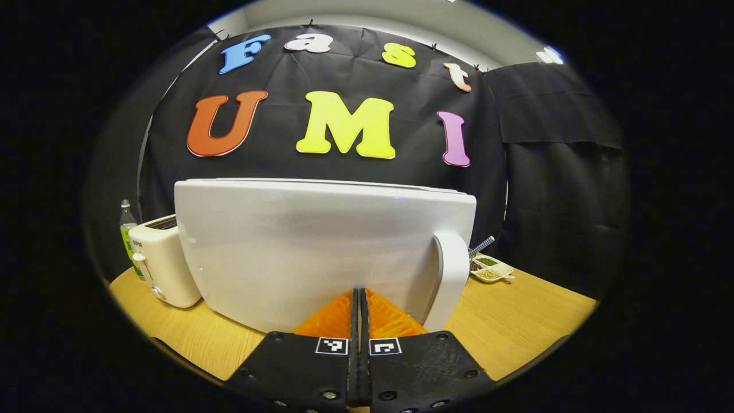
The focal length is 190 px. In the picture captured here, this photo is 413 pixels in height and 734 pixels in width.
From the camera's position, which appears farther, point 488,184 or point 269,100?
point 488,184

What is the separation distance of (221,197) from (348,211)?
0.112 metres

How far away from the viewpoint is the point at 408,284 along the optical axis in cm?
14.2

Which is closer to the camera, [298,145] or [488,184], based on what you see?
[298,145]

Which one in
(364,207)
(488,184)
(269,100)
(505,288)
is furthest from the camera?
(488,184)

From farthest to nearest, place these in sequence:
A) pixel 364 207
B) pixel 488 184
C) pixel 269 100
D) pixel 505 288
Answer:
pixel 488 184
pixel 269 100
pixel 505 288
pixel 364 207

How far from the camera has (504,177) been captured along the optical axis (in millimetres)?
751

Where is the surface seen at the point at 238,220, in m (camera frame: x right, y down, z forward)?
(-0.103, 0.010, 0.125)

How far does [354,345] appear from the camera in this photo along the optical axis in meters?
0.066

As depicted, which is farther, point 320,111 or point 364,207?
point 320,111

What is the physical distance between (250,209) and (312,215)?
0.052 meters

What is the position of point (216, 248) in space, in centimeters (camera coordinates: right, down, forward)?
(-14.0, 4.2, 12.7)

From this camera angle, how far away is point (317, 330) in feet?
0.260

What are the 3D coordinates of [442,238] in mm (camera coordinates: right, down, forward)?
(62, 27, 135)

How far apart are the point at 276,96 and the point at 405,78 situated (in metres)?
0.543

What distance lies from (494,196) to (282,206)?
36.78 inches

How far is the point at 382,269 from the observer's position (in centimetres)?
13.8

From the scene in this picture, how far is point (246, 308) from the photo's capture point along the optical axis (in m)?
0.143

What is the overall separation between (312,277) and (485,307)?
0.364 m

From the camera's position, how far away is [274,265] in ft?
0.437

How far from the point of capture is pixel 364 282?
0.139 meters

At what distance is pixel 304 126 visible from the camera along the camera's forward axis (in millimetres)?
528

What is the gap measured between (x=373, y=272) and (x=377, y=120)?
616mm
